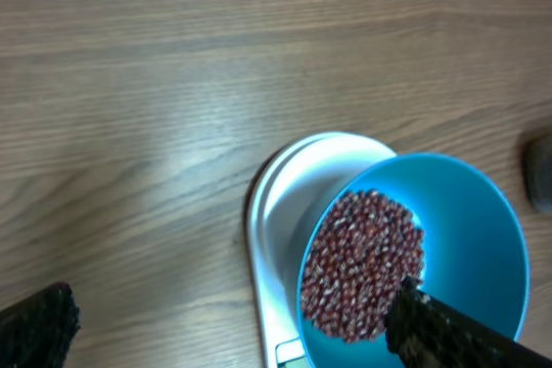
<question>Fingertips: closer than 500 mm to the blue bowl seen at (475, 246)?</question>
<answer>yes</answer>
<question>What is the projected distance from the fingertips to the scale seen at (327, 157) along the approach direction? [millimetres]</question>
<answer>approximately 169 mm</answer>
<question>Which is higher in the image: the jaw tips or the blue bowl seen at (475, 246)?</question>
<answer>the blue bowl seen at (475, 246)</answer>
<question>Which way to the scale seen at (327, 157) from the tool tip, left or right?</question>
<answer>right</answer>
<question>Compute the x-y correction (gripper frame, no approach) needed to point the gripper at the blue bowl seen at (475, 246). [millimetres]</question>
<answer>172 mm to the right; 73 mm down</answer>
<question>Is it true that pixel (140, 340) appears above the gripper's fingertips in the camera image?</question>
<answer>no</answer>
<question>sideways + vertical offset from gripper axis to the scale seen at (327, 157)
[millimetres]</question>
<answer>68 mm to the right; 22 mm down</answer>
